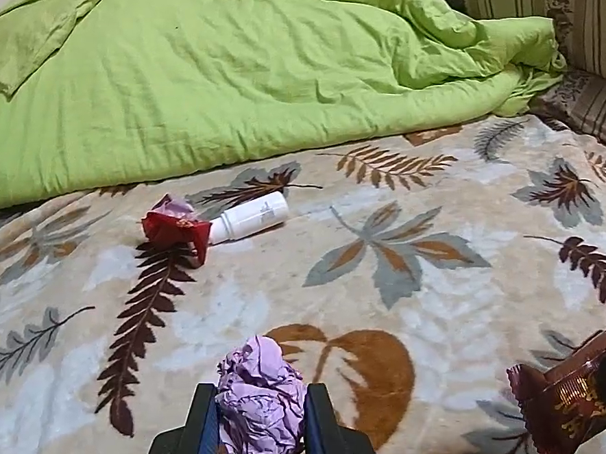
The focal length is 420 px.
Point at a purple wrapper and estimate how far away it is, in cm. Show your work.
Location: (262, 395)
Endpoints: (216, 401), (304, 401)
Size in the image = 304 − 216 = 88 px
Physical size ≈ 2.3 cm
Depth = focal length × physical size ÷ size in the image = 420 × 2.3 ÷ 88 = 11.0 cm
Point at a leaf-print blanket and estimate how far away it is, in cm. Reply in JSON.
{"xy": [30, 349], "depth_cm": 29.5}
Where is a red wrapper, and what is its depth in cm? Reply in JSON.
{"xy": [171, 222], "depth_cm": 33.7}
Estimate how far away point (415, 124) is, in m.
0.58
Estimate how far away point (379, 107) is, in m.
0.57
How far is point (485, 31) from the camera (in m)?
0.57
